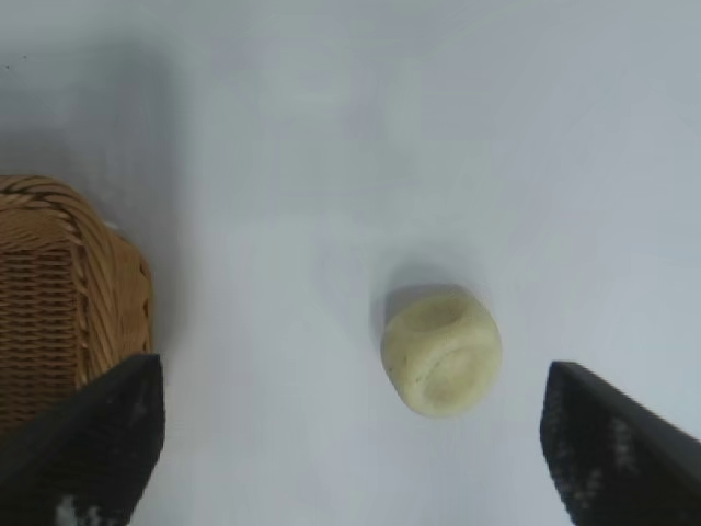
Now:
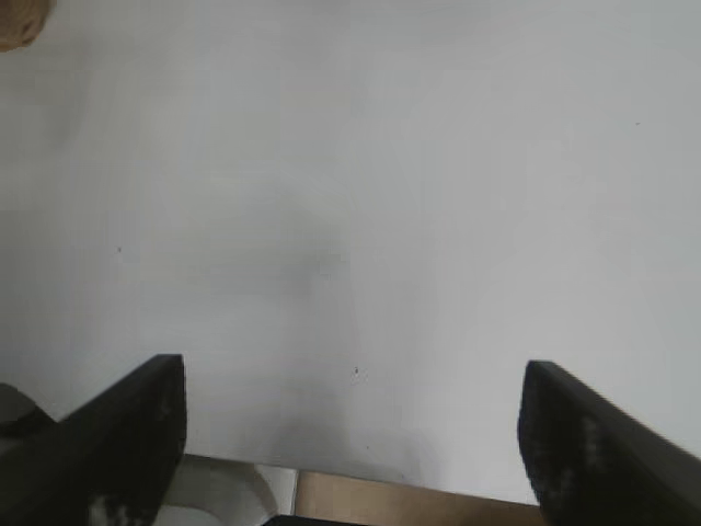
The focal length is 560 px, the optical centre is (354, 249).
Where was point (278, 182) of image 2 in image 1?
out of view
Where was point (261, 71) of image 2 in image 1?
[365, 486]
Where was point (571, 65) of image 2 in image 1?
out of view
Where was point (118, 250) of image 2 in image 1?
out of view
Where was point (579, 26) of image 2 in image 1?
out of view
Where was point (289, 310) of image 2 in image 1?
out of view
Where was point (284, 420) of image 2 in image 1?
out of view
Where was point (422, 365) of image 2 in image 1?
out of view
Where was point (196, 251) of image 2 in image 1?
out of view
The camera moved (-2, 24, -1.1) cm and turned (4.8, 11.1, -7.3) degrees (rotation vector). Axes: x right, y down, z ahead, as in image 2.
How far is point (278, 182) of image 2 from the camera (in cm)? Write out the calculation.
Same point in image 1: out of view, so can't triangulate
Estimated depth: about 29.1 cm
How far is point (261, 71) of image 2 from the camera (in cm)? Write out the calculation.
Same point in image 1: (365, 486)
Lens distortion: small
Without the rotation = (365, 486) rotated by (-4.8, -11.1, 7.3) degrees = (218, 541)
Shift in y = 541 - 71 = 470 px
Pixels from centre = 541 - 249 = 292 px
Depth = (focal length * move down - pixels from centre * move ahead) / shift = (560 * 24 - 292 * (-1.1)) / 470 = (13440 - (-321.2)) / 470 = 13761.2 / 470 = 29.3 cm
